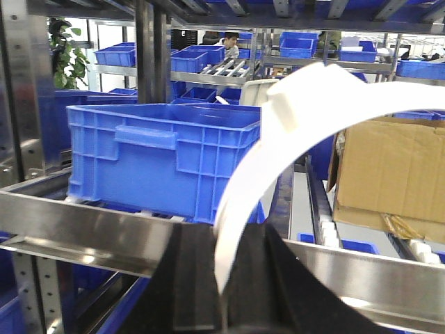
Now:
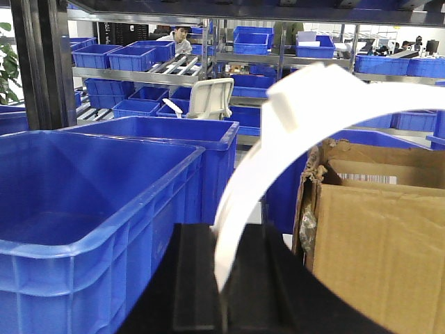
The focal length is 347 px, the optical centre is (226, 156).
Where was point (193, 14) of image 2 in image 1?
[262, 24]
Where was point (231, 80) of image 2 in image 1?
[277, 80]
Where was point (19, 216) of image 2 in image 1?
hidden
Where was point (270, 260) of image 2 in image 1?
on the gripper
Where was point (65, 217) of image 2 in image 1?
hidden
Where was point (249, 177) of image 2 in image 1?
moved
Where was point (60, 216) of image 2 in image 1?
hidden
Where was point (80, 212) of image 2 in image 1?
hidden
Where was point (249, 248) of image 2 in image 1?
on the gripper
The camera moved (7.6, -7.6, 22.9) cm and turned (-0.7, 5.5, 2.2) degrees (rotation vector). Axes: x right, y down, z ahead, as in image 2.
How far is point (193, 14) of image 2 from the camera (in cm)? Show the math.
Match in image 1: (262, 24)
Lens distortion: small
With the camera's turn undone = (262, 24) rotated by (0.7, -5.5, -2.2) degrees = (223, 19)
Shift in x = 223 − 193 = 30 px
Pixels from centre = 223 − 226 = -3 px
Depth = (focal length × move right − pixels from centre × move ahead) / shift = (347 × 7.6 − (-3) × 22.9) / 30 = (2637.2 − (-68.7)) / 30 = 2705.9 / 30 = 90.2 cm
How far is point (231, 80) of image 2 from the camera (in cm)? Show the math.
Match in image 1: (277, 80)
Lens distortion: small
With the camera's turn undone = (277, 80) rotated by (0.7, -5.5, -2.2) degrees = (240, 75)
Shift in x = 240 − 231 = 9 px, too small to triangulate
Depth by eye ≈ 238.5 cm
